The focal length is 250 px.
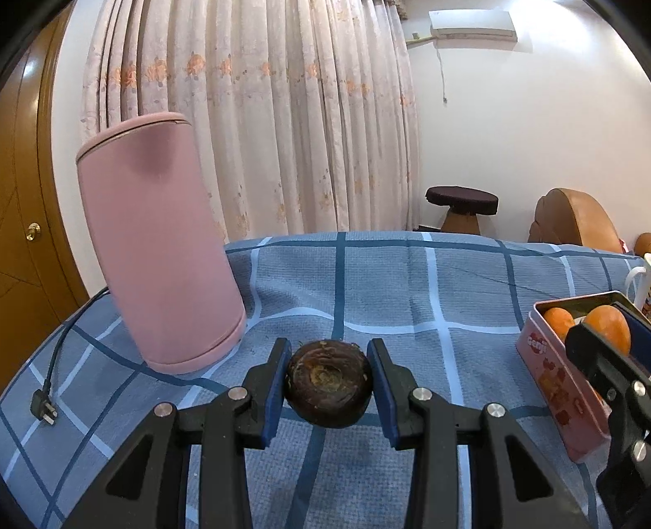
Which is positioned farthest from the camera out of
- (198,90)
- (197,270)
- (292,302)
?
(198,90)

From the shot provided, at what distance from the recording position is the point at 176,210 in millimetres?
173

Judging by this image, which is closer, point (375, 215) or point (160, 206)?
point (160, 206)

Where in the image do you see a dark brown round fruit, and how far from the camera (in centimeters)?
(328, 386), 9.0 centimeters

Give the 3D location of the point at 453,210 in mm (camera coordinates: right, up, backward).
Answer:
(1029, 450, -1832)

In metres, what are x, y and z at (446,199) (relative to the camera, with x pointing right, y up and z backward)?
(0.926, 0.513, -1.764)

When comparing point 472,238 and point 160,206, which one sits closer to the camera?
point 160,206

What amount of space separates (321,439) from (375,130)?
1939mm

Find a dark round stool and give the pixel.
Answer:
(460, 201)

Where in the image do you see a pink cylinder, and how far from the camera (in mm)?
(159, 268), 172 mm

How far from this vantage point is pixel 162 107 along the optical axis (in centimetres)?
62.5

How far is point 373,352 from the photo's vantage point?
0.104m

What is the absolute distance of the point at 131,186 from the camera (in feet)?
0.461

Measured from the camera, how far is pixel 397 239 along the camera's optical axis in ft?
0.964

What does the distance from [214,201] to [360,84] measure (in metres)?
1.269

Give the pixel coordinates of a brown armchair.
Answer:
(576,223)

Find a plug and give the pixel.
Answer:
[43, 404]

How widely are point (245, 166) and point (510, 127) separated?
2234mm

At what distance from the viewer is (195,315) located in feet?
0.659

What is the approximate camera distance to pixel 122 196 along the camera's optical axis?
5.48 inches

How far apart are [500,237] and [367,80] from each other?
188.0 cm

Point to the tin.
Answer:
[551, 379]

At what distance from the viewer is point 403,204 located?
2198 millimetres
